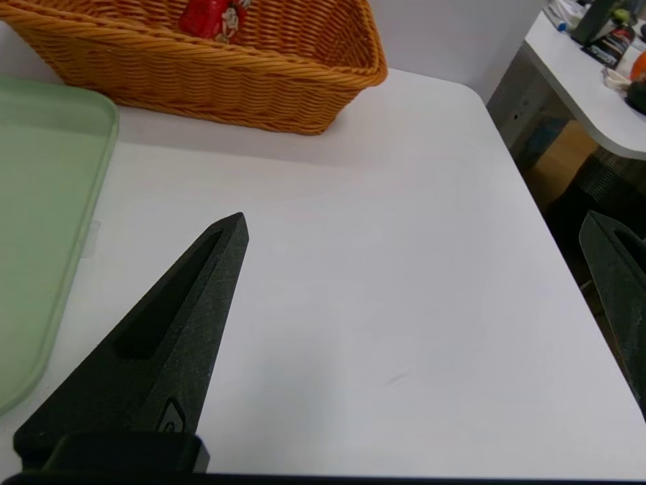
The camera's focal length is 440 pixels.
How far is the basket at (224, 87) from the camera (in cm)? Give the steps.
True size ≈ 26.6 cm
Edge pixels: (50, 67), (387, 67)
Size in the image = 387 − 50 = 337 px
Distance = focal length × true size ÷ size in the image = 440 × 26.6 ÷ 337 = 34.7 cm
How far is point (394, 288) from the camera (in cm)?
33.8
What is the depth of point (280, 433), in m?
0.249
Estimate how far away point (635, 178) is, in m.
1.430
